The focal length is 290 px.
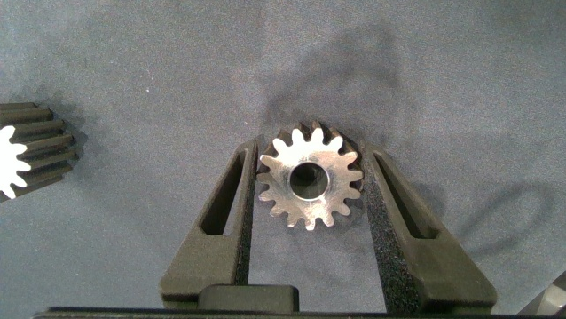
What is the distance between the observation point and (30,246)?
157mm

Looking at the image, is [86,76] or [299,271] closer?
[86,76]

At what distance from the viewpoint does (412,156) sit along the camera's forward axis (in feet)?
0.435

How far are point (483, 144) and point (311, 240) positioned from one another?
91 millimetres

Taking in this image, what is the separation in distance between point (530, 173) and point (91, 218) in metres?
0.216

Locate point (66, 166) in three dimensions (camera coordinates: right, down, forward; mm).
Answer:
(-107, 4, 141)

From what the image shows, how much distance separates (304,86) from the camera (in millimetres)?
126

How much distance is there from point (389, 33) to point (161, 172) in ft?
0.398

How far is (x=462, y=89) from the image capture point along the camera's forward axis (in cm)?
12.4

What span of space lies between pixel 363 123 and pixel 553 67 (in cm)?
8.1

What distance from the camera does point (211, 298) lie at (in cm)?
6.1

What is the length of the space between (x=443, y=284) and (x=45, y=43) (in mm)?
176

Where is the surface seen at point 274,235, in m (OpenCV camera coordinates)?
(-0.004, 0.039, 0.147)

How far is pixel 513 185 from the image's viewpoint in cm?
13.3

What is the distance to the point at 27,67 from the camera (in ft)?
0.430

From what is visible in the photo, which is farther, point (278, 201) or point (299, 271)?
point (299, 271)

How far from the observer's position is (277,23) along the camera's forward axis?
12.0 centimetres

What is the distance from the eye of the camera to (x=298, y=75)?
0.411ft

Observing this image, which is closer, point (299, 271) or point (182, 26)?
point (182, 26)

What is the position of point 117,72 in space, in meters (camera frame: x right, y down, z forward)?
(-0.075, -0.039, 0.129)

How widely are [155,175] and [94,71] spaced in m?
0.054
